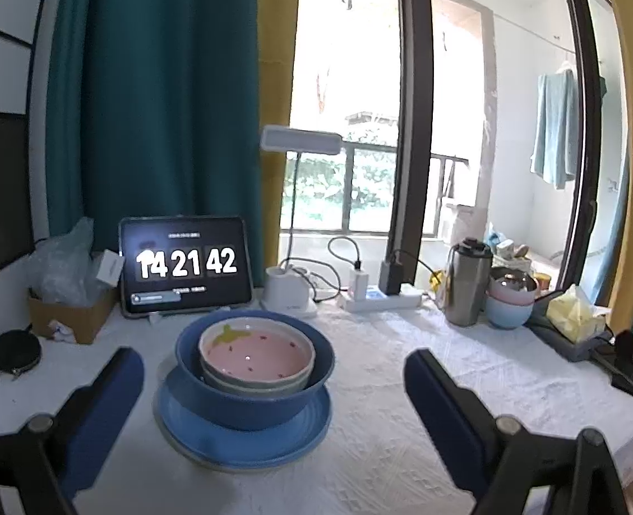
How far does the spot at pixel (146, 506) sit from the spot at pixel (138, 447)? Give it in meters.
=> Somewhere around 0.079 metres.
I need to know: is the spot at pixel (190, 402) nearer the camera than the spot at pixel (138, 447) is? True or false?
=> False
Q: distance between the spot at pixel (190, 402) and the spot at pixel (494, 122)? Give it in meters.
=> Around 2.689 metres.
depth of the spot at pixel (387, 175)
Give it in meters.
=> 2.387 metres from the camera.
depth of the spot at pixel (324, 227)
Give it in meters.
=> 2.402 metres from the camera.
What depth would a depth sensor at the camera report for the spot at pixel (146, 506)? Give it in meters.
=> Roughly 0.222 metres.
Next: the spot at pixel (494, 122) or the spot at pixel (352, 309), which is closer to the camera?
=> The nearer one is the spot at pixel (352, 309).
